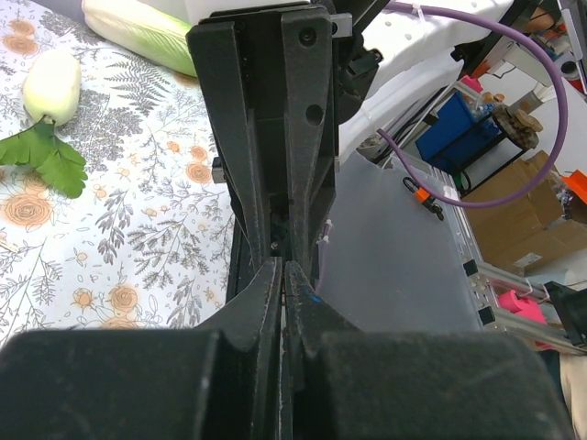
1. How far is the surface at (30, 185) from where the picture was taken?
Maybe 40.2 centimeters.
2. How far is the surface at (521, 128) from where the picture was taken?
Maybe 213.4 centimeters.
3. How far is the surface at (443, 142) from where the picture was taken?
Maybe 248.2 centimeters.
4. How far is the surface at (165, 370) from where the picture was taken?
Maybe 3.2 centimeters.
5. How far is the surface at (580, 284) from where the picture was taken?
Maybe 187.6 centimeters.
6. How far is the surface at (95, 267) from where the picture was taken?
Maybe 38.9 centimeters.
